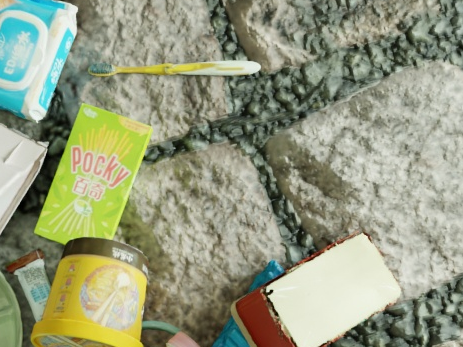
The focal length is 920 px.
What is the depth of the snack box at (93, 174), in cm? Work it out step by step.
Edge pixels: (113, 112), (64, 244)
Physical size ≈ 15.7 cm
Apparent size = √((113 - 64)² + (244 - 112)²) = 141 px
Depth = focal length · physical size / apparent size = 920 · 15.7 / 141 = 102.4 cm
